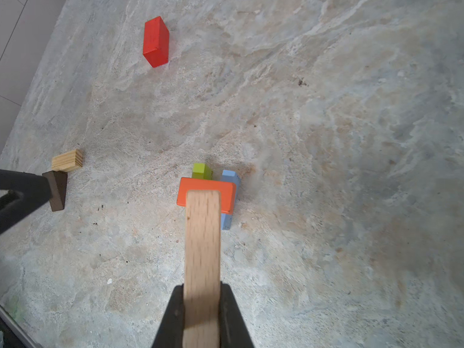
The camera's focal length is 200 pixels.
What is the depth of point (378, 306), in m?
0.177
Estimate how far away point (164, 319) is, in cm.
7.0
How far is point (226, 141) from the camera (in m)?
0.265
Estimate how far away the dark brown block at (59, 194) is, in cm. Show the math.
Physical size ~ 6.2 cm
Endpoints: (53, 171), (63, 208)
Size in pixels = sqrt((63 - 53)**2 + (208 - 171)**2) = 38 px
Distance from the camera = focal length * physical size / size in pixels = 200 * 6.2 / 38 = 32.6 cm
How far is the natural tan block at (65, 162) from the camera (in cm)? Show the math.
Physical size ~ 6.1 cm
Endpoints: (51, 168), (82, 157)
Size in pixels = sqrt((82 - 51)**2 + (168 - 157)**2) = 33 px
Distance from the camera = focal length * physical size / size in pixels = 200 * 6.1 / 33 = 37.0 cm
